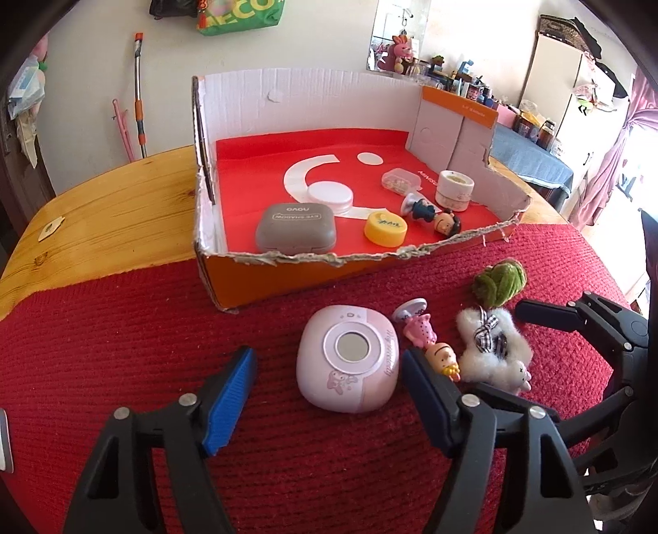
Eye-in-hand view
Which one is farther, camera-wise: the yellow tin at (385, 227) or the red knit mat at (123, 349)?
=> The yellow tin.
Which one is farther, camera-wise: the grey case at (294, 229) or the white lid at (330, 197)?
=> The white lid.
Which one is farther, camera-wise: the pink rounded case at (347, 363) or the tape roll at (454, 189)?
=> The tape roll.
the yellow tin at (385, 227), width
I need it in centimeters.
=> About 3.0 centimeters.
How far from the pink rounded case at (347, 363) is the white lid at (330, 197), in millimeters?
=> About 139 millimeters.
